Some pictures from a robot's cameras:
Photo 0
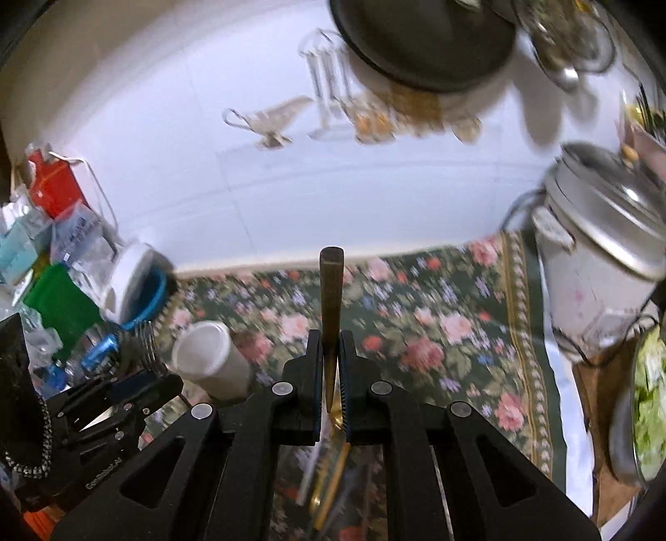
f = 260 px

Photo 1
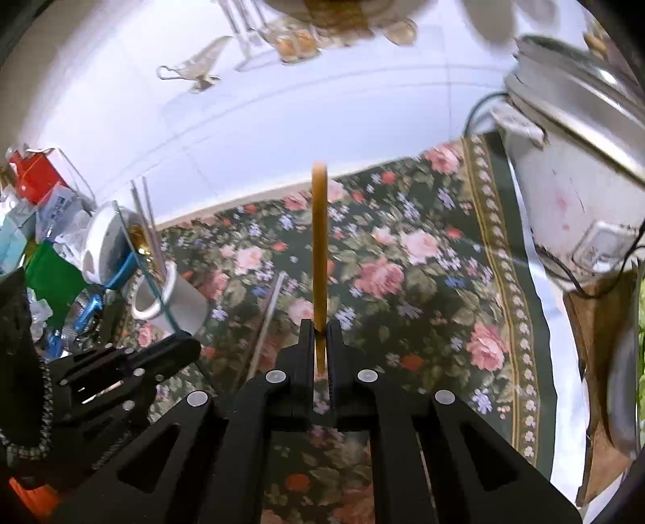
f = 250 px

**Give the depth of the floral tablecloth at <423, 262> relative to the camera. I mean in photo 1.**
0.303 m

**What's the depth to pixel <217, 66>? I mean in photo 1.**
0.247 m

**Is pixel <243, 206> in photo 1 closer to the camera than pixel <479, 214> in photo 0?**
nope

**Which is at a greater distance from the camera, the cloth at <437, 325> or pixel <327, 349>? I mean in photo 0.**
the cloth at <437, 325>

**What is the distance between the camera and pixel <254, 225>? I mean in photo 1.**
0.435 m

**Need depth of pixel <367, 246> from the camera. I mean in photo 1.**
0.343 m

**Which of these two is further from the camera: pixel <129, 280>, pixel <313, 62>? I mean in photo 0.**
pixel <129, 280>

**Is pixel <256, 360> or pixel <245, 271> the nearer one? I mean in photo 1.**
pixel <256, 360>

